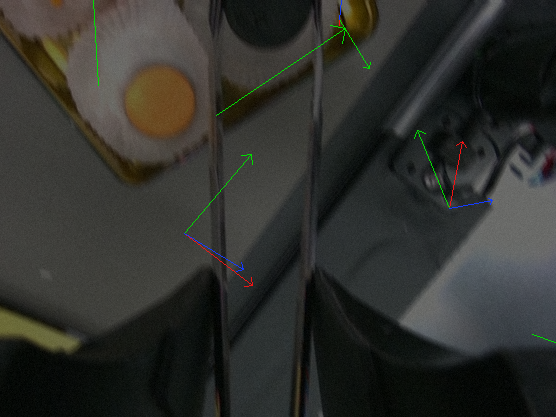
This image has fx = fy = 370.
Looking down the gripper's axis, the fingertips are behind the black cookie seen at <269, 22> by 7 cm.
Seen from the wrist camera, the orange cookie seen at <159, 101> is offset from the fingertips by 6 cm left.
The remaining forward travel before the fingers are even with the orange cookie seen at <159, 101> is 13 cm.
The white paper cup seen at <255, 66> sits 14 cm from the gripper's fingertips.
